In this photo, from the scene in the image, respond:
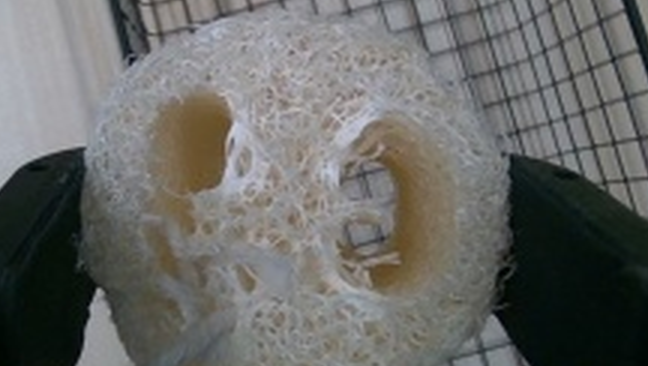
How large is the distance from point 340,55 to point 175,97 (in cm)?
2.2

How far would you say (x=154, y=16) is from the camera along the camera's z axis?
259mm

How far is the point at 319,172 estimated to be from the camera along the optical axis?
0.083 meters

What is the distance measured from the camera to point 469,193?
8.9cm

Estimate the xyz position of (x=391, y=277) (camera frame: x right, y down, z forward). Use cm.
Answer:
(0.8, 1.2, 8.8)

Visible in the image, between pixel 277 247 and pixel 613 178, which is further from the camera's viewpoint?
pixel 613 178

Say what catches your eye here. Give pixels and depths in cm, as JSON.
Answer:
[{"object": "pale loofah slice", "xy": [295, 226], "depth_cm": 8.2}]

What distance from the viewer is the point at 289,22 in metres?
0.087

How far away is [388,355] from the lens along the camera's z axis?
85mm

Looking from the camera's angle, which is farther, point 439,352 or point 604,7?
point 604,7

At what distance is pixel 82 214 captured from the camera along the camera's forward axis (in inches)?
3.38

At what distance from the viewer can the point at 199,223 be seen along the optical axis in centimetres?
8.1

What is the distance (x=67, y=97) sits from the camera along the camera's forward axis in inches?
10.02

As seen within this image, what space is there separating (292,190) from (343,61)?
0.060 feet

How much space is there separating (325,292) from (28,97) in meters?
0.214

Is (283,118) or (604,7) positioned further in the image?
(604,7)

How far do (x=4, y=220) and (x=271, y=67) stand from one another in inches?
1.50

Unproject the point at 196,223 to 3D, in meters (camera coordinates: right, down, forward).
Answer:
(-0.016, 0.005, 0.082)
